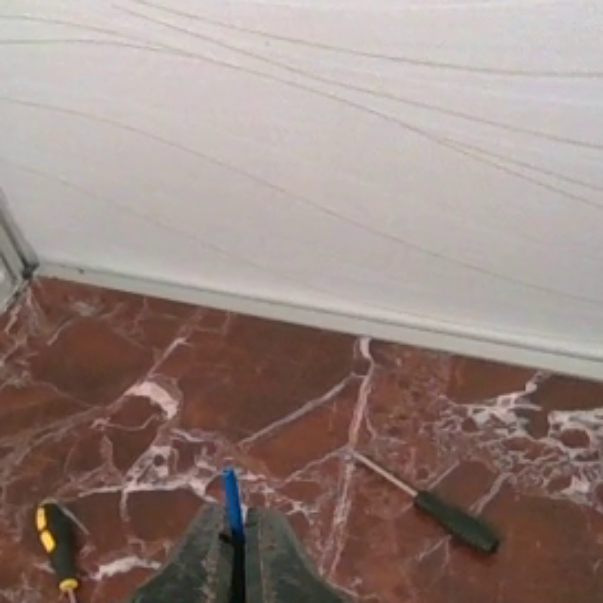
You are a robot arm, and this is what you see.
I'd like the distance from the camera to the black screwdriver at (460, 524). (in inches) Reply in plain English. It's about 25.9 inches away.
